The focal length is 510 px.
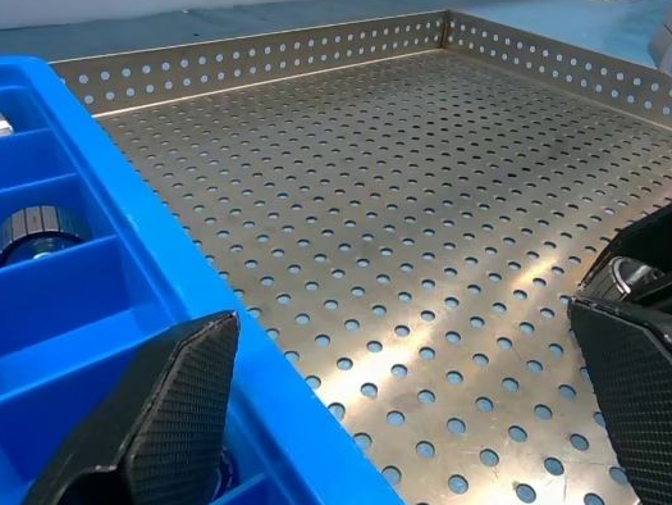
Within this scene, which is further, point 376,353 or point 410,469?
point 376,353

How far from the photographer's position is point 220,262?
0.248 m

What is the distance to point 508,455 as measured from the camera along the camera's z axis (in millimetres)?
173

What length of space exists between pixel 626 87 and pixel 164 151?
0.375m

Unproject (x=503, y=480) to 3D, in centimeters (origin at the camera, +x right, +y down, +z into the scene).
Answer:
(5.6, 7.7, 16.6)

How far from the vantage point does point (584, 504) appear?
16.1 cm

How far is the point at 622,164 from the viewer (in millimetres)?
342

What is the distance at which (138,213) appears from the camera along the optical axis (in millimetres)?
167

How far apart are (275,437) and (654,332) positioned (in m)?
0.073

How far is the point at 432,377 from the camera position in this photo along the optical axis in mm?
199

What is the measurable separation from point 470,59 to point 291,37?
19.7 centimetres

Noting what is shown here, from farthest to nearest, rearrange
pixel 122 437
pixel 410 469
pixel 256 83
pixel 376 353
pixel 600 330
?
pixel 256 83 → pixel 376 353 → pixel 410 469 → pixel 600 330 → pixel 122 437

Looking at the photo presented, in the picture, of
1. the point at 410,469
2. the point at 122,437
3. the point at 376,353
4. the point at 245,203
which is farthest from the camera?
the point at 245,203

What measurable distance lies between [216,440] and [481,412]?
124mm

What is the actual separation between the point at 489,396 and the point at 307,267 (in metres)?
0.103

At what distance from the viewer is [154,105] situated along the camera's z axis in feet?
1.273

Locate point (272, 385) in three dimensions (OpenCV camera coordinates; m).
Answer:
(-0.014, 0.030, 0.115)

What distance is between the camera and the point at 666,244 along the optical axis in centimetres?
20.8

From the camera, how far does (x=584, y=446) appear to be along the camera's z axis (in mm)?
177

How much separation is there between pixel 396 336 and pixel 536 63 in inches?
14.61

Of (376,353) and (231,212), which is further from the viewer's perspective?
(231,212)

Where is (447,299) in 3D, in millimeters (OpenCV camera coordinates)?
(52, 22, 233)

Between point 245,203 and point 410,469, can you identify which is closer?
point 410,469
